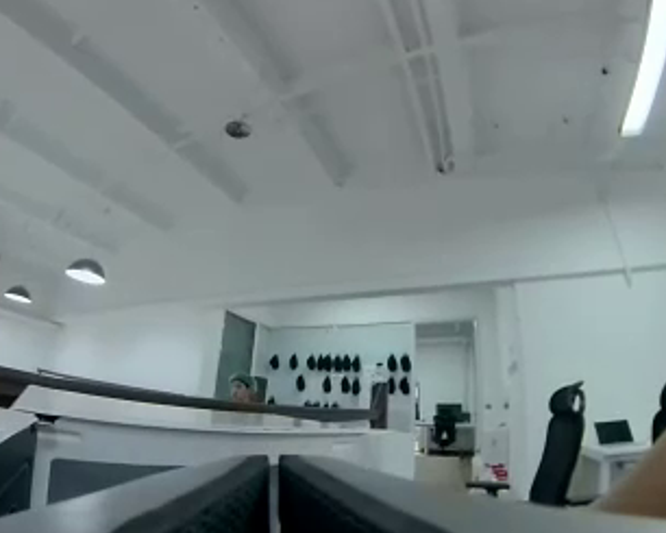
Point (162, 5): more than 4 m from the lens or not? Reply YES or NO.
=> NO
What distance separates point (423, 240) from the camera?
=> 347.8 cm
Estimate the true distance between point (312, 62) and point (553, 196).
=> 268.5 cm
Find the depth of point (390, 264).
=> 351.8 cm
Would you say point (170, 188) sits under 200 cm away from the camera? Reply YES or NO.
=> NO
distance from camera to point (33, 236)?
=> 451.7 cm
